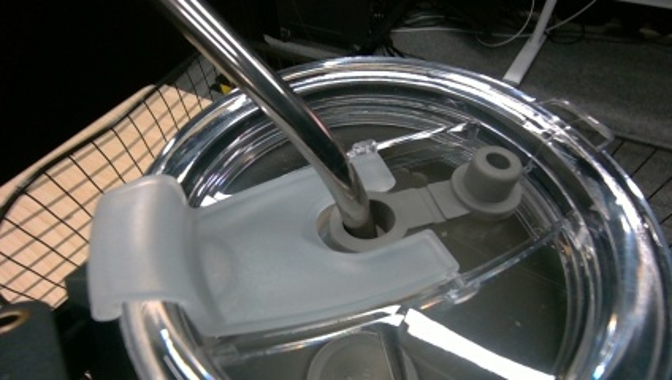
(1) Say the depth of the spot at (591, 100).
(A) 134 centimeters (B) 71 centimeters (C) 38 centimeters (D) 252 centimeters
Solution: A
(2) Say the depth of the spot at (64, 227).
(A) 18 centimeters (B) 35 centimeters (C) 69 centimeters
Solution: B
(3) Say the depth of the spot at (354, 19).
(A) 139 centimeters (B) 67 centimeters
Solution: A
(4) Say the depth of the spot at (563, 78).
(A) 247 centimeters (B) 143 centimeters
Solution: B
(5) Say the depth of the spot at (534, 37).
(A) 62 centimeters (B) 235 centimeters (C) 151 centimeters (D) 96 centimeters
Solution: C
